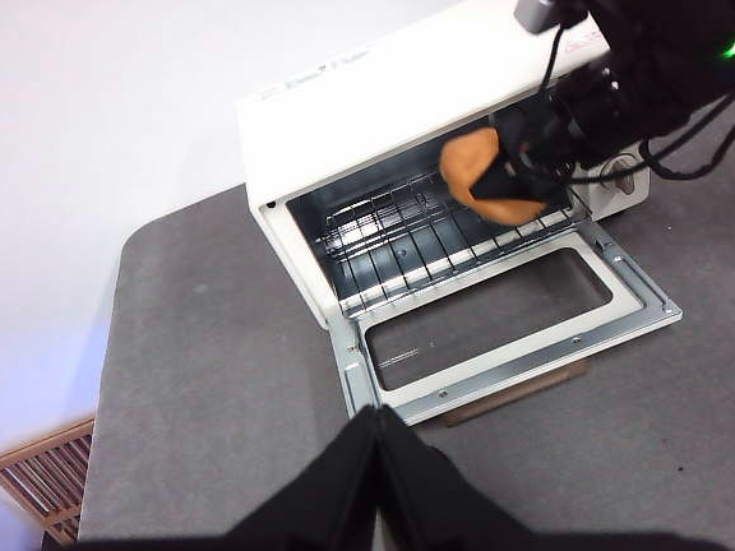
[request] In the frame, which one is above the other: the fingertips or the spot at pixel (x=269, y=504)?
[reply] the fingertips
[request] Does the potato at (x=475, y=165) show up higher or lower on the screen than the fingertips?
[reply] higher
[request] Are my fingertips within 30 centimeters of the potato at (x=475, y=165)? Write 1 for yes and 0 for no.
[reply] 0
